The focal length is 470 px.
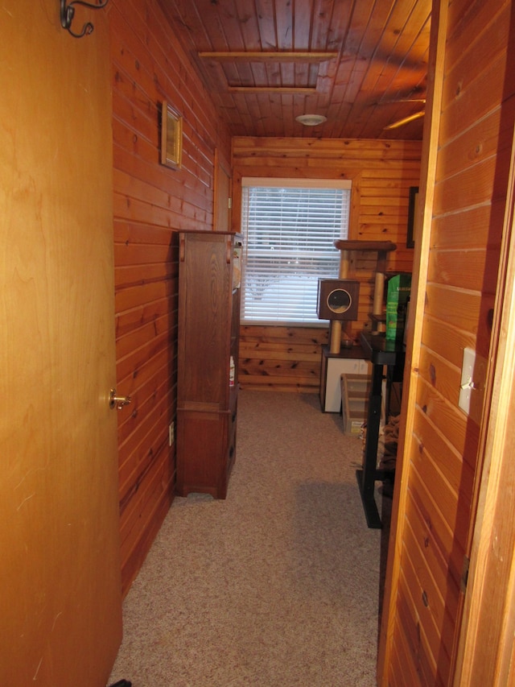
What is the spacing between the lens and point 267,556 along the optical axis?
7.64ft

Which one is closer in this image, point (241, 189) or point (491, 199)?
point (491, 199)

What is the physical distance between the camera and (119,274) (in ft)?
5.98

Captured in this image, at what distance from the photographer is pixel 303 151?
190 inches

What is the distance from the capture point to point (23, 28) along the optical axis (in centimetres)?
88

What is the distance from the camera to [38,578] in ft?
3.38

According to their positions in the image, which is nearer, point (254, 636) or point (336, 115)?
point (254, 636)

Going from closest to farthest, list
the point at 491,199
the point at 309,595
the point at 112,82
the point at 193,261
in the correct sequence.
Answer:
the point at 491,199 < the point at 112,82 < the point at 309,595 < the point at 193,261

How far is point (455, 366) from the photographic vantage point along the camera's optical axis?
1051 mm

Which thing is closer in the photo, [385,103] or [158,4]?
[158,4]

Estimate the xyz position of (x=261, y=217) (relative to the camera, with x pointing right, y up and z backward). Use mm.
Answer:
(38, 1320, -4957)

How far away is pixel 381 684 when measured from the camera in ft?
5.16

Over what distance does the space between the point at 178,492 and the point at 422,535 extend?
191 centimetres

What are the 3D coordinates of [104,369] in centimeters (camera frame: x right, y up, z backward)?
(-45, -8, -140)

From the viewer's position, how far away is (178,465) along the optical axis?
2.86 meters

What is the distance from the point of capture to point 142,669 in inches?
65.5

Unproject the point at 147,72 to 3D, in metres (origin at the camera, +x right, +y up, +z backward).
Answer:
(-0.48, 1.19, -2.09)

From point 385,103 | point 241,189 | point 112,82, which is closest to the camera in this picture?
point 112,82

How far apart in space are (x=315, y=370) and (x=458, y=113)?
409 centimetres

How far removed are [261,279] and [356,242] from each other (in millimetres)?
1097

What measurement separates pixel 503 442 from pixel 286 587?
1.75 m

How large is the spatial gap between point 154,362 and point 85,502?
1135 mm

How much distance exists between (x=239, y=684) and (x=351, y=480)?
1.72 m
